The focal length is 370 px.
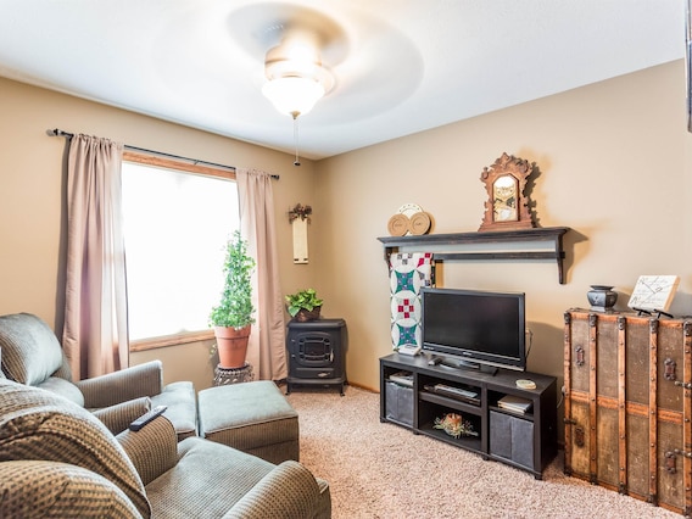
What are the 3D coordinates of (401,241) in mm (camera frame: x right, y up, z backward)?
(527, 167, -3494)

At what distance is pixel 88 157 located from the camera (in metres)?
2.67

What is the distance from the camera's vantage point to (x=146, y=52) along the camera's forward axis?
2092 mm

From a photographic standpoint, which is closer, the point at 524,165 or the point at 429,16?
the point at 429,16

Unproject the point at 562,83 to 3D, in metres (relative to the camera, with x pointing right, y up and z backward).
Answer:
(1.50, 1.22, -2.55)

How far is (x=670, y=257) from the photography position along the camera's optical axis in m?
2.29

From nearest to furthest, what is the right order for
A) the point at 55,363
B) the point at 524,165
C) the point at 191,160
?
the point at 55,363 → the point at 524,165 → the point at 191,160

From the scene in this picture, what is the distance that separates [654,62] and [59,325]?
4300 mm

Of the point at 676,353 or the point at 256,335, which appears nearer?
the point at 676,353

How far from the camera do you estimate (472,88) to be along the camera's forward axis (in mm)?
2611

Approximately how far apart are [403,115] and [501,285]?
5.34 ft

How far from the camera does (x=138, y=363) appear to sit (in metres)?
2.96

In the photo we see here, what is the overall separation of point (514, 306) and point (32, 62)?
3475 millimetres

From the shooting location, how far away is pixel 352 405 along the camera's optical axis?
3.50 meters

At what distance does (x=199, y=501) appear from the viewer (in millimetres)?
1390

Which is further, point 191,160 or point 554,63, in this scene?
point 191,160

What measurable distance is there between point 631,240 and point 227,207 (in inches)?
130

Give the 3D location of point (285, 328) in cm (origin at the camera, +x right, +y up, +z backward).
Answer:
(-66, -76, -400)

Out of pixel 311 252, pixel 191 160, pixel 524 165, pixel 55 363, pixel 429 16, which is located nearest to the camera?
pixel 429 16

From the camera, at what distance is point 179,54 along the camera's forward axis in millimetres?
2107

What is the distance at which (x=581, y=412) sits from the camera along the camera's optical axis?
2311 millimetres

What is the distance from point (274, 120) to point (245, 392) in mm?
2210

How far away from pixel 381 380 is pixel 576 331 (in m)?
1.53
